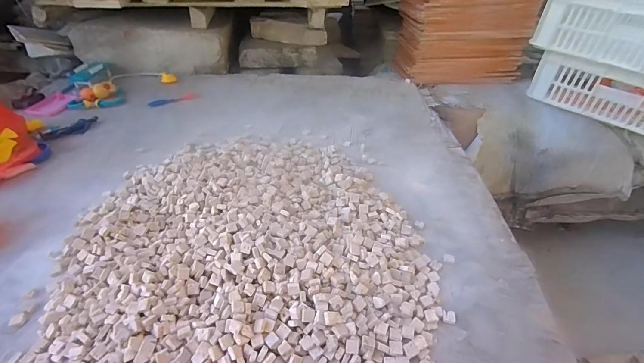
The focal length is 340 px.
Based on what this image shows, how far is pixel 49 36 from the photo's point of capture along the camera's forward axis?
103.6 centimetres

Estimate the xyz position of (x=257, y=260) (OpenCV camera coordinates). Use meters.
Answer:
(-0.093, 0.113, 0.484)

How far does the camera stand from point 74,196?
2.172 ft

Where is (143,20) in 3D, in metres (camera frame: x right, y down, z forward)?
(-0.557, -0.502, 1.050)

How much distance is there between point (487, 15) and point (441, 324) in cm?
89.8

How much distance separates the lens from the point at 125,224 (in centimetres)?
58.1

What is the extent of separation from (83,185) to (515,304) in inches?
31.36

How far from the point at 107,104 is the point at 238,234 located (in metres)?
0.683

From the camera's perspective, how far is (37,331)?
44.9cm

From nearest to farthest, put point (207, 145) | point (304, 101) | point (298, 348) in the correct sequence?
point (298, 348) < point (207, 145) < point (304, 101)

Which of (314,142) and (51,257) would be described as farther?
(314,142)

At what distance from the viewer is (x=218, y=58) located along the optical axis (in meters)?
1.121

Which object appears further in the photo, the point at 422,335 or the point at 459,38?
the point at 459,38

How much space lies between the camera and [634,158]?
0.980 meters

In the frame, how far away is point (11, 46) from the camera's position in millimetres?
1119

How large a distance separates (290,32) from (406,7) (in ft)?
1.352

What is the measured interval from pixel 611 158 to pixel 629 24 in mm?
364

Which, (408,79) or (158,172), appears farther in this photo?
(408,79)

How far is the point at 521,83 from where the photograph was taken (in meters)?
1.097

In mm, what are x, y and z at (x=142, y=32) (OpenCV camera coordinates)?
(-567, -468, 1059)

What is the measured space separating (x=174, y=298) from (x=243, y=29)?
1090mm

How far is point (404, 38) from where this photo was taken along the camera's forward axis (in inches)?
46.80

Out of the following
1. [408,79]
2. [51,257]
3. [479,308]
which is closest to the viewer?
[479,308]
